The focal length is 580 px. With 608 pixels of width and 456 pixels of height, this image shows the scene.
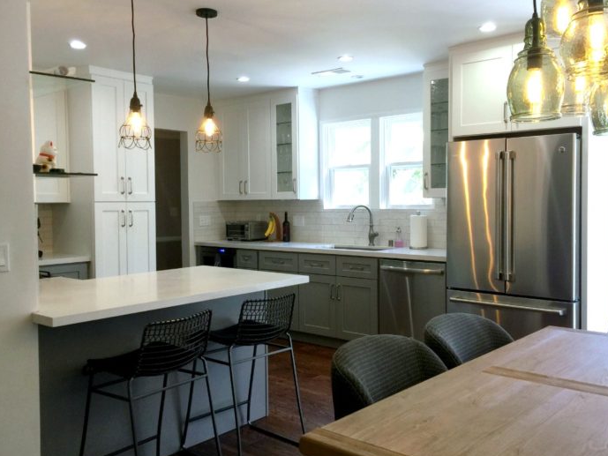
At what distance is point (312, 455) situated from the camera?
1.36 metres

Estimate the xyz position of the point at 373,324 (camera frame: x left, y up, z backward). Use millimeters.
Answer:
(-593, -818, -4955)

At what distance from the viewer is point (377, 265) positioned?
492cm

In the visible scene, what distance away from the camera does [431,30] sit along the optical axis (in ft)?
13.1

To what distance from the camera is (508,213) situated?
158 inches

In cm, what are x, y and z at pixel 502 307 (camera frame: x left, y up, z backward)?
(-138, -55, -405)

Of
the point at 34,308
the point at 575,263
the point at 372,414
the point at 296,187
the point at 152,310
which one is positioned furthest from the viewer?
the point at 296,187

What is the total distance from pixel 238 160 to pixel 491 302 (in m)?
3.35

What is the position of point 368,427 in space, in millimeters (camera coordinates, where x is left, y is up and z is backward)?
(-157, -486, -1423)

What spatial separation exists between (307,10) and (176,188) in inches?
131

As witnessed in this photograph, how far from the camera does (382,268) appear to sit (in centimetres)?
487

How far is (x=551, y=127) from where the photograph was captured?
3.96 metres

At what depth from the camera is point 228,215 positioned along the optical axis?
6.88 metres

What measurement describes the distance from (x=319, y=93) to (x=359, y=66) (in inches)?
41.6

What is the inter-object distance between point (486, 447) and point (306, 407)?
2.59 meters

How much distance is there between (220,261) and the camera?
20.4ft

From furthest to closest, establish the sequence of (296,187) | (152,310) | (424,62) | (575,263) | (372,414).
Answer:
1. (296,187)
2. (424,62)
3. (575,263)
4. (152,310)
5. (372,414)

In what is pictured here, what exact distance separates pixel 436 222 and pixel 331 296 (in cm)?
116

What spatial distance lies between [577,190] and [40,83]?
325cm

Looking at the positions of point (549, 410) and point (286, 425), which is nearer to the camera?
point (549, 410)

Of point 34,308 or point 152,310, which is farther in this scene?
point 152,310

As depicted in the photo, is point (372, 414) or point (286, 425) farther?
point (286, 425)

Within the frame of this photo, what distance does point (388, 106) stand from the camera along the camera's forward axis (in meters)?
5.52
